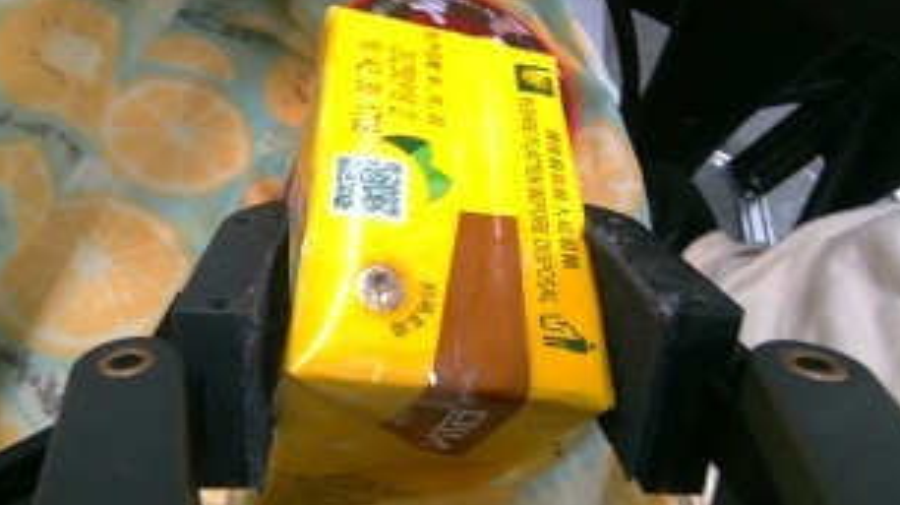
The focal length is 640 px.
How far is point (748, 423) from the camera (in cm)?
6.8
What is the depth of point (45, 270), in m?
0.172
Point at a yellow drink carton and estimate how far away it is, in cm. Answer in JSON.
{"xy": [444, 373], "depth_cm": 7.8}
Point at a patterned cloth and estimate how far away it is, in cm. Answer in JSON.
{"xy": [19, 107], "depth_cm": 16.1}
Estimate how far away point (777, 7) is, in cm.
33.3
